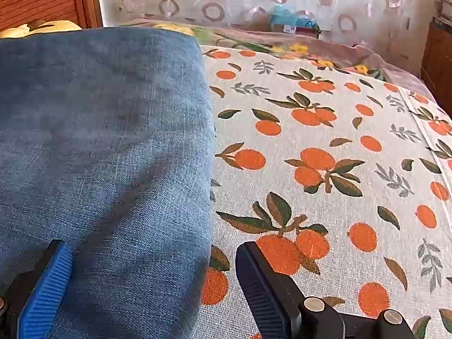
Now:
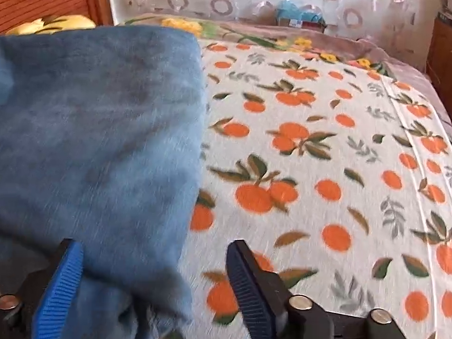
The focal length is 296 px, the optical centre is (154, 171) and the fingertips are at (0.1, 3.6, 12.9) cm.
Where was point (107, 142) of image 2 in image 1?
[90, 187]
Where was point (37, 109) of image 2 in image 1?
[6, 133]
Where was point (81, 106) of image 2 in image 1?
[58, 132]
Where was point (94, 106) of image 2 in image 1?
[74, 132]
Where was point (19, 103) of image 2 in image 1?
out of view
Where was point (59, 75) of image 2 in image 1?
[33, 88]
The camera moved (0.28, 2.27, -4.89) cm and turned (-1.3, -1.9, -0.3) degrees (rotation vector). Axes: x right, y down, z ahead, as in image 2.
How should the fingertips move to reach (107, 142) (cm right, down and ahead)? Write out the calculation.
Match in image 1: (90, 187)
Lens distortion: small
Without the rotation = (90, 187) rotated by (1.3, 1.9, 0.3) degrees = (100, 180)
Disparity in y = 180 - 142 = 38 px
Pixels from centre = 180 - 171 = 9 px
Depth = (focal length × move down - pixels from centre × move ahead) / disparity = (296 × 2.27 - 9 × (-4.89)) / 38 = (671.92 - (-44.01)) / 38 = 715.93 / 38 = 18.8 cm
Right of the camera = (x - centre x) × depth / focal length = (107 - 154) × 18.8 / 296 = -3.0 cm
Down from the camera = (y - centre y) × depth / focal length = (142 - 171) × 18.8 / 296 = -1.8 cm
From the fingertips = (right, down, depth) - fingertips = (-3.0, -1.8, 18.8) - (0.1, 3.6, 12.9) = (-3.1, -5.4, 5.9) cm
Would the fingertips close on that exact spot? no
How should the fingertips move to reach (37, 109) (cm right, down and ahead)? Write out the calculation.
Match in image 1: (6, 133)
Lens distortion: too large to triangulate
Estimated depth ≈ 25.1 cm
Right of the camera ≈ -10.6 cm
Down from the camera ≈ -5.6 cm
From the fingertips = (right, down, depth) - fingertips = (-10.6, -5.6, 25.1) - (0.1, 3.6, 12.9) = (-10.7, -9.2, 12.2) cm
Would the fingertips close on that exact spot? no
